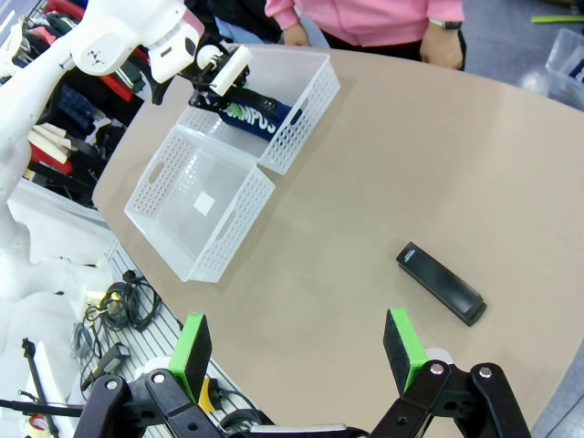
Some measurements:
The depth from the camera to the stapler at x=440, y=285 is 33 centimetres.
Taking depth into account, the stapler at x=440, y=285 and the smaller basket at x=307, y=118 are 33 centimetres apart.
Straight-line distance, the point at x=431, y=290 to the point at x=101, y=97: 198 centimetres.
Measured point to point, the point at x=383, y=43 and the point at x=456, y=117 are 31 centimetres apart.
